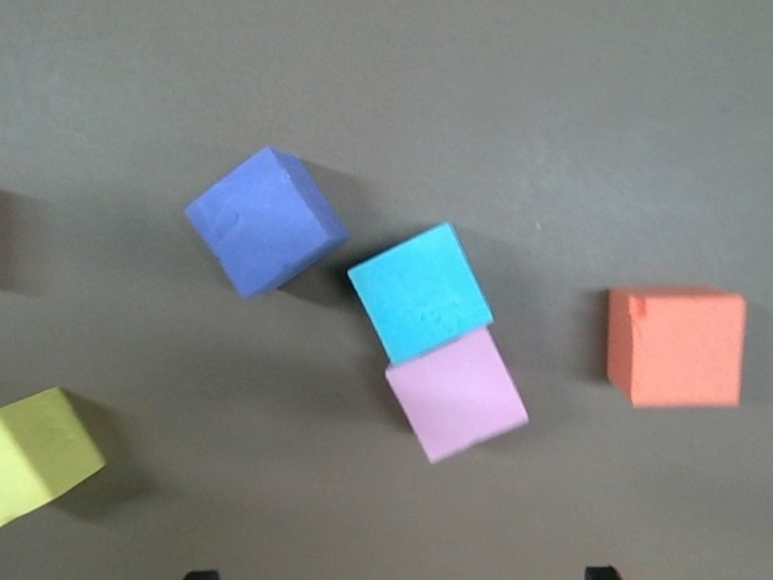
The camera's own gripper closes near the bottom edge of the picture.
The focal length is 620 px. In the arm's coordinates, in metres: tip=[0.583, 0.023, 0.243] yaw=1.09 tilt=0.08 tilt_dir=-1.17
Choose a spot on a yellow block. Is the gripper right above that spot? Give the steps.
Yellow block: at (11, 461)
Where the gripper would land: (438, 400)
Gap right in the image ≈ -0.254 m
Gap up in the image ≈ -0.036 m
Image right, in the arm's axes = (cos(yaw), sin(yaw)) = (cos(1.09), sin(1.09)) = (0.462, 0.887)
Image up, in the arm's axes = (-sin(yaw), cos(yaw)) = (-0.887, 0.462)
Move = gap right × image right + gap up × image up = -0.254 × (0.462, 0.887) + (-0.036) × (-0.887, 0.462) = (-0.085, -0.242) m
New position = tip + move = (0.583, 0.023) + (-0.085, -0.242) = (0.498, -0.219) m
Length of the move = √((-0.085)² + (-0.242)²) = 0.256 m
Lined up (within 0.02 m)? 0.256 ≥ 0.02, so no
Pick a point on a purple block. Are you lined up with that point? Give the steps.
Purple block: at (458, 395)
Where the gripper would land: (438, 400)
Gap right in the image ≈ 0.010 m
Gap up in the image ≈ 0.002 m
Image right, in the arm's axes = (cos(yaw), sin(yaw)) = (cos(1.09), sin(1.09)) = (0.462, 0.887)
Image up, in the arm's axes = (-sin(yaw), cos(yaw)) = (-0.887, 0.462)
Move = gap right × image right + gap up × image up = 0.010 × (0.462, 0.887) + 0.002 × (-0.887, 0.462) = (0.003, 0.010) m
New position = tip + move = (0.583, 0.023) + (0.003, 0.010) = (0.586, 0.033) m
Length of the move = √(0.003² + 0.010²) = 0.010 m
Lined up (within 0.02 m)? 0.010 < 0.02, so yes
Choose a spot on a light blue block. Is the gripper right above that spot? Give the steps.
Light blue block: at (418, 289)
Where the gripper would land: (438, 400)
Gap right in the image ≈ -0.011 m
Gap up in the image ≈ 0.062 m
Image right, in the arm's axes = (cos(yaw), sin(yaw)) = (cos(1.09), sin(1.09)) = (0.462, 0.887)
Image up, in the arm's axes = (-sin(yaw), cos(yaw)) = (-0.887, 0.462)
Move = gap right × image right + gap up × image up = -0.011 × (0.462, 0.887) + 0.062 × (-0.887, 0.462) = (-0.060, 0.019) m
New position = tip + move = (0.583, 0.023) + (-0.060, 0.019) = (0.523, 0.042) m
Length of the move = √((-0.060)² + 0.019²) = 0.063 m
Lined up (within 0.02 m)? 0.063 ≥ 0.02, so no
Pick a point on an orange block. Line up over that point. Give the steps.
Orange block: at (673, 337)
Where the gripper would land: (438, 400)
Gap right in the image ≈ 0.126 m
Gap up in the image ≈ 0.035 m
Image right, in the arm's axes = (cos(yaw), sin(yaw)) = (cos(1.09), sin(1.09)) = (0.462, 0.887)
Image up, in the arm's axes = (-sin(yaw), cos(yaw)) = (-0.887, 0.462)
Move = gap right × image right + gap up × image up = 0.126 × (0.462, 0.887) + 0.035 × (-0.887, 0.462) = (0.027, 0.128) m
New position = tip + move = (0.583, 0.023) + (0.027, 0.128) = (0.610, 0.151) m
Length of the move = √(0.027² + 0.128²) = 0.131 m
Lined up before the move (within 0.02 m)? 0.131 ≥ 0.02, so no
